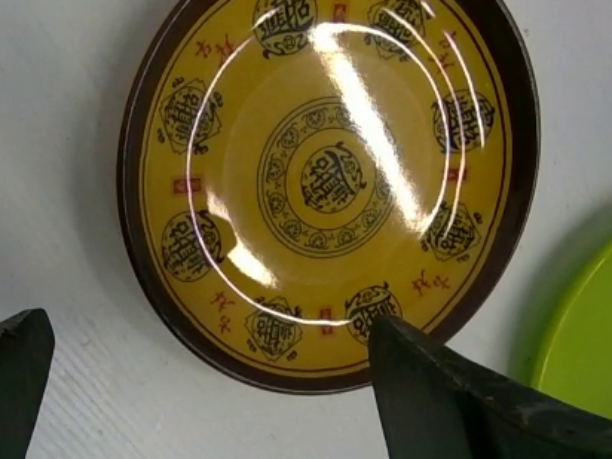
> Need depth of the surface at column 557, row 262 from the camera. Give it in inches. Digits only.
10.4
> How far is the surface at column 303, row 73 from me, looking through this camera? Give it in inches. Digits only.
7.5
> how far away is the surface at column 450, row 456 from the camera in this shot
Give it in inches. Digits only.
3.8
> Which one's nearer, the surface at column 52, row 238 or the surface at column 395, row 406?
surface at column 395, row 406
> Estimate depth: the surface at column 529, row 294. Give it in inches. Digits only.
10.3
> What's the distance to the surface at column 17, row 449 from the camera position? Give it in inches. Digits only.
4.7
